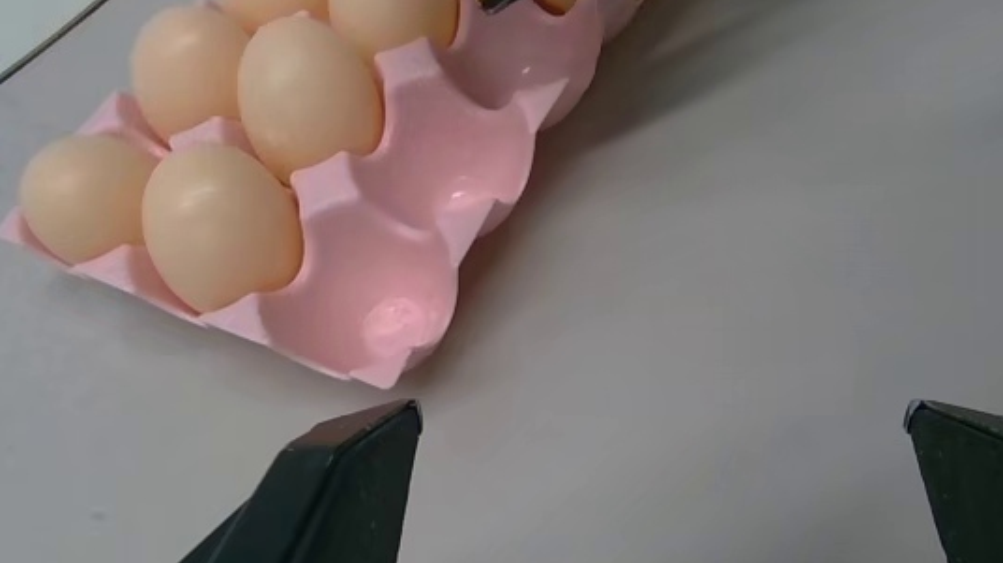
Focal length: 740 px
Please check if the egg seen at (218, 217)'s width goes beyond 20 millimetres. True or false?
True.
